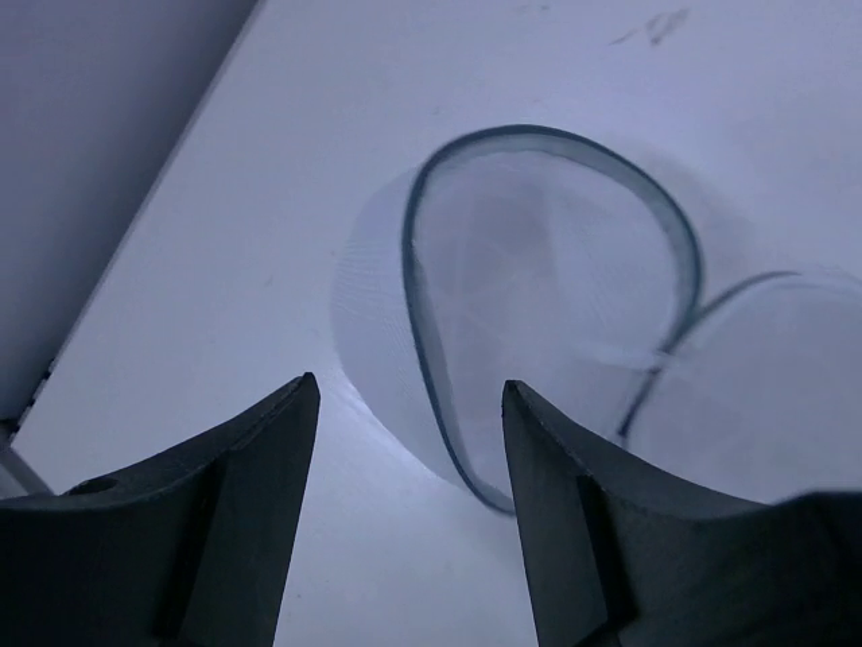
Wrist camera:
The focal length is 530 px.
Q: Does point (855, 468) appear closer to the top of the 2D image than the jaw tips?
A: No.
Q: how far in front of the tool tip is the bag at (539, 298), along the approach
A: 13.9 cm.
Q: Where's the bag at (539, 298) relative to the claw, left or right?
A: Right.
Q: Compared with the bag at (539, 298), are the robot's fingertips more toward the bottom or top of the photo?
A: Bottom.
